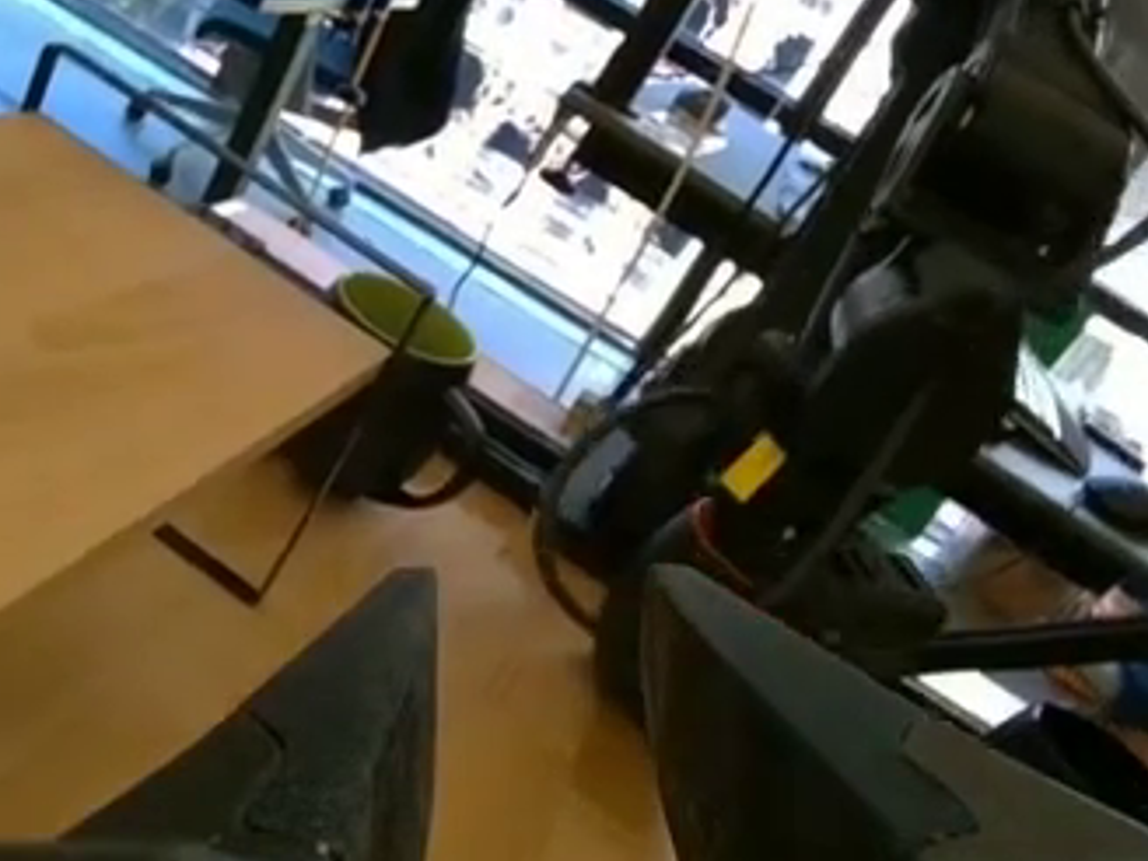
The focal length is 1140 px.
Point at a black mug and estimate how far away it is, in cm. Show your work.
Pixel: (414, 418)
Endpoints: (372, 498), (426, 299)
Span in pixels = √((426 - 372)² + (498 - 299)²) = 206 px
Physical span ≈ 11.5 cm
Depth = focal length × physical span / span in pixels = 1140 × 11.5 / 206 = 63.6 cm
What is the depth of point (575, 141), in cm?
127.2
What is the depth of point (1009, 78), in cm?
42.5
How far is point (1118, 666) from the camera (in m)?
0.685
